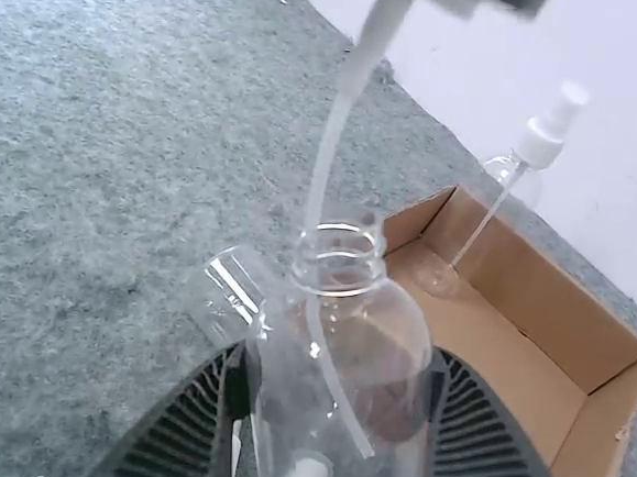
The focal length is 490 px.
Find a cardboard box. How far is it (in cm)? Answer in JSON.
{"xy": [567, 367], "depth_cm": 31.8}
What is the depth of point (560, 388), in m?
0.309
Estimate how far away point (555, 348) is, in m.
0.320
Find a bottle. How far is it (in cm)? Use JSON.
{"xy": [373, 343], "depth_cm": 11.2}
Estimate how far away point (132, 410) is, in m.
0.201
